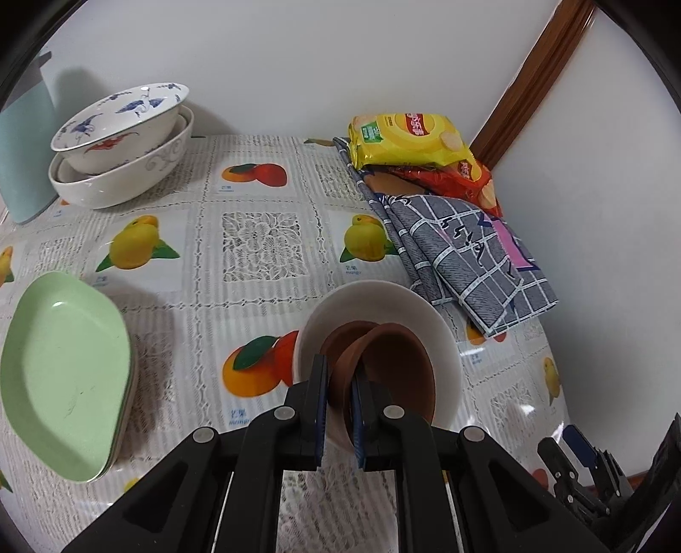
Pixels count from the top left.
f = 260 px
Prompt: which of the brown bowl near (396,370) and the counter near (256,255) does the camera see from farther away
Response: counter

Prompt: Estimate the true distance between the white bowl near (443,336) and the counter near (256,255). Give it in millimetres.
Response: 175

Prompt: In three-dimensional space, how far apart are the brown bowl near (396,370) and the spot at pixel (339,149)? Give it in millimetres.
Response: 369

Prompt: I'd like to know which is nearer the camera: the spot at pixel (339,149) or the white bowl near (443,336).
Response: white bowl near (443,336)

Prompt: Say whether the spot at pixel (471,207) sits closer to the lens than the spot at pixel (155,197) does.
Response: no

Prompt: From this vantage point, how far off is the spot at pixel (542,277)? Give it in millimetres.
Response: 320

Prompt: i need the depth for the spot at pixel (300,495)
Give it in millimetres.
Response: 146

